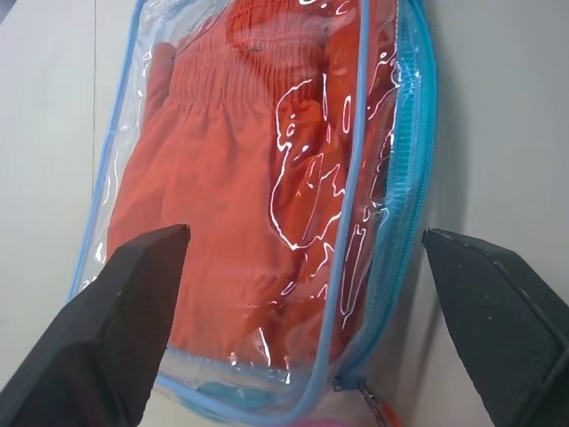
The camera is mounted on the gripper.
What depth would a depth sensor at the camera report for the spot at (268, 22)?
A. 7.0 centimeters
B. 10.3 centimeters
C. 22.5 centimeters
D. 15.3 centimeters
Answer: D
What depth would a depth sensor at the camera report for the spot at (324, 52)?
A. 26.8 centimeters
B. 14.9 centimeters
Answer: B
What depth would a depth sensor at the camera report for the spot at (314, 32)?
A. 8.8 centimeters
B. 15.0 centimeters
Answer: B
